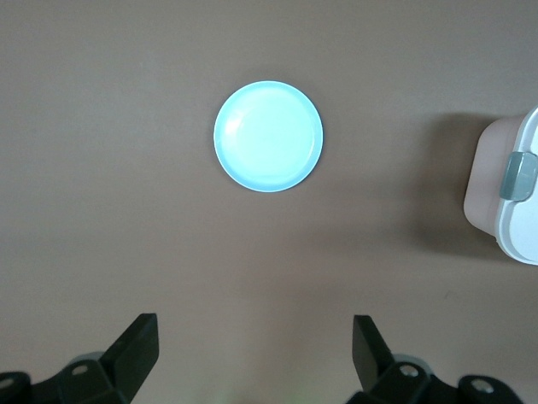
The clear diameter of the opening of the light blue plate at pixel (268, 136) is 17 cm.
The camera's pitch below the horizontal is 80 degrees.
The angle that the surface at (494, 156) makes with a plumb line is 10 degrees.
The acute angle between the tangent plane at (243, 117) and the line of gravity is 86 degrees.
